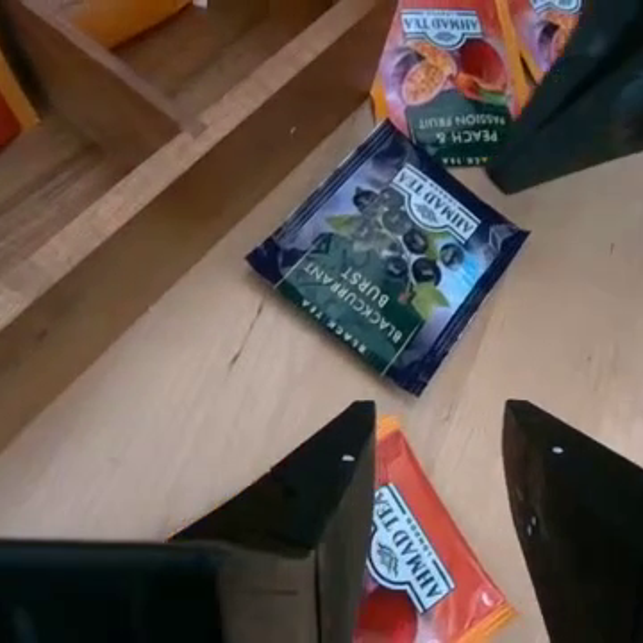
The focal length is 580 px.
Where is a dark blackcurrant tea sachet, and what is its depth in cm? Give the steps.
Location: (390, 268)
Edges: (315, 191), (471, 317)
Size in the image = sqrt((471 - 315)**2 + (317 - 191)**2) = 201 px
True size ~ 6.4 cm
Depth = focal length * true size / size in the image = 580 * 6.4 / 201 = 18.5 cm
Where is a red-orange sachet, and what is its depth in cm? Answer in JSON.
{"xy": [411, 556], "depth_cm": 15.3}
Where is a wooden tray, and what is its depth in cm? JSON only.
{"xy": [150, 197], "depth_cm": 12.4}
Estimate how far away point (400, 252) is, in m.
0.18
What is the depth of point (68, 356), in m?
0.14
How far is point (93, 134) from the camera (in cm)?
16.2
